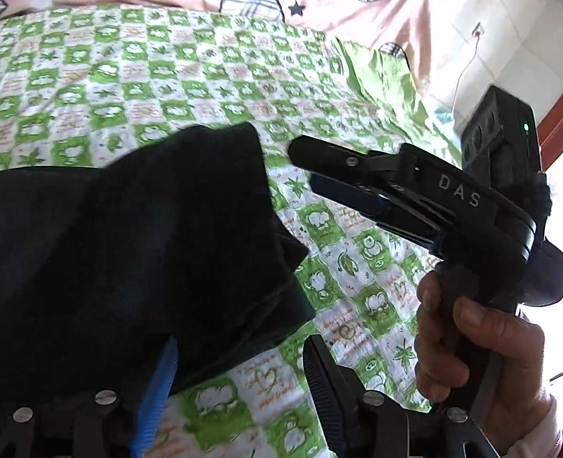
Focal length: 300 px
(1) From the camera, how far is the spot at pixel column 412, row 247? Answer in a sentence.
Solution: In camera coordinates, the spot at pixel column 412, row 247 has a depth of 31.9 centimeters.
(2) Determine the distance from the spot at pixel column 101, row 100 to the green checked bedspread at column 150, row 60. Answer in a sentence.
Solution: The straight-line distance between the spot at pixel column 101, row 100 and the green checked bedspread at column 150, row 60 is 12.2 centimeters.
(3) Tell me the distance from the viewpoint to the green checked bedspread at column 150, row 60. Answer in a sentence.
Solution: The green checked bedspread at column 150, row 60 appears at a camera distance of 33.7 centimeters.
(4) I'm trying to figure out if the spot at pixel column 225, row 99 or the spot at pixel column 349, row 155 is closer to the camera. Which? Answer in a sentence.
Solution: When the spot at pixel column 225, row 99 and the spot at pixel column 349, row 155 are compared by distance to the camera, the closer is the spot at pixel column 349, row 155.
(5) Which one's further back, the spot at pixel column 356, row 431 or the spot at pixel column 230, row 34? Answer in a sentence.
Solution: Of the spot at pixel column 356, row 431 and the spot at pixel column 230, row 34, the more remote from the camera is the spot at pixel column 230, row 34.
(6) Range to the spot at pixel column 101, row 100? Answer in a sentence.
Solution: The depth at the spot at pixel column 101, row 100 is 26.0 centimeters.
